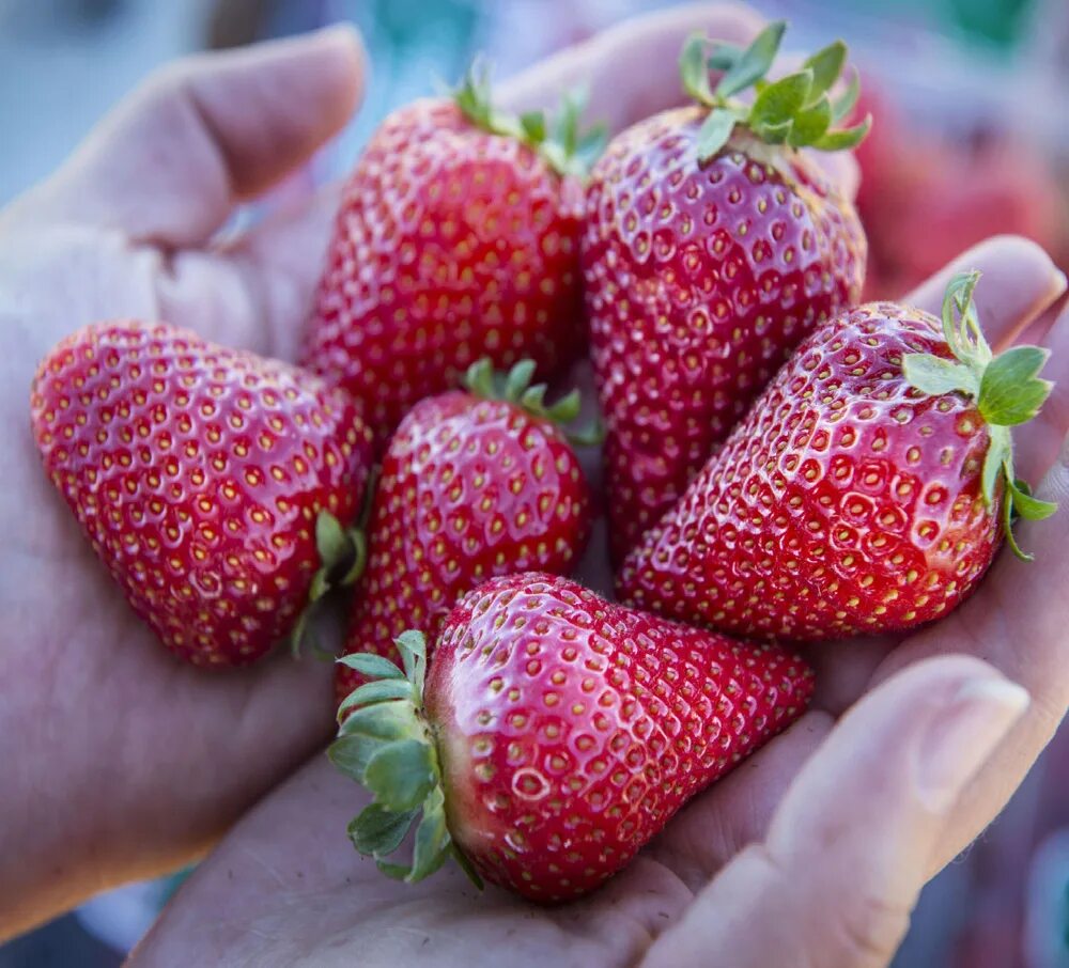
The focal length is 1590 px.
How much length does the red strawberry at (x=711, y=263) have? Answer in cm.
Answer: It's 7.4 centimeters long.
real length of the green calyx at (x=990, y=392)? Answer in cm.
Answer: 3.3 centimeters.
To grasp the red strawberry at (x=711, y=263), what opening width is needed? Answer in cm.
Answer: Probably around 3.7 centimeters.
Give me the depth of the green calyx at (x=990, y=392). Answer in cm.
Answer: Close to 18.0 centimeters.
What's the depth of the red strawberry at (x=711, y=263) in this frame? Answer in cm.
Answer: Somewhere near 20.6 centimeters.
